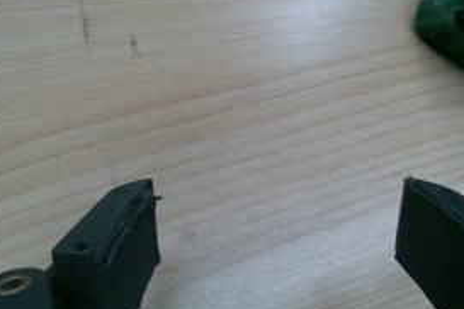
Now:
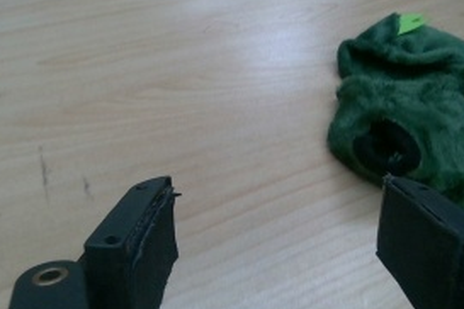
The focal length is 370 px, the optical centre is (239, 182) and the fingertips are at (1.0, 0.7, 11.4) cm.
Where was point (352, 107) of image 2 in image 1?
out of view
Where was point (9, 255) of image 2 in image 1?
[44, 103]
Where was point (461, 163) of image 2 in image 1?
out of view
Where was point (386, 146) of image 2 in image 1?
out of view
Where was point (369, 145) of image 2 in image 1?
out of view
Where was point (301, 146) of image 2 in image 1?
[381, 27]
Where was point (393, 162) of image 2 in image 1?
out of view
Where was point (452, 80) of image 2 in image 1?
out of view
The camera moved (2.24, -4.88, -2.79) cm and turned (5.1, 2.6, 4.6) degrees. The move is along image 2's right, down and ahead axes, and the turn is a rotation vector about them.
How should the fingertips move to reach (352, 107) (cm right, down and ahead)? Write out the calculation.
In image 1: out of view, so can't triangulate
Depth: about 23.5 cm
Right of the camera = (x - centre x) * depth / focal length = (352 - 239) * 23.5 / 370 = 7.2 cm
Down from the camera = (y - centre y) * depth / focal length = (107 - 182) * 23.5 / 370 = -4.8 cm
From the fingertips = (right, down, depth) - fingertips = (7.2, -4.8, 23.5) - (1.0, 0.7, 11.4) = (6.2, -5.5, 12.1) cm
Is that point where the fingertips would close? no
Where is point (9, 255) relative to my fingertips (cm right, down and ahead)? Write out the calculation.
In image 1: (44, 103)
Lens distortion: small
Without the rotation = (44, 103) rotated by (-5.1, -2.6, -4.6) degrees = (20, 152)
Disparity in y = 152 - 255 = -103 px
Pixels from centre = 152 - 182 = -30 px
Depth = (focal length * move down - pixels from centre * move ahead) / disparity = (370 * (-4.88) - (-30) * (-2.79)) / (-103) = (-1805.6 - 83.7) / (-103) = -1889.3 / (-103) = 18.3 cm
Right of the camera: about -11.5 cm
Down from the camera: about 3.7 cm
From the fingertips = (right, down, depth) - fingertips = (-11.5, 3.7, 18.3) - (1.0, 0.7, 11.4) = (-12.5, 3.0, 6.9) cm
Is that point where the fingertips would close? no
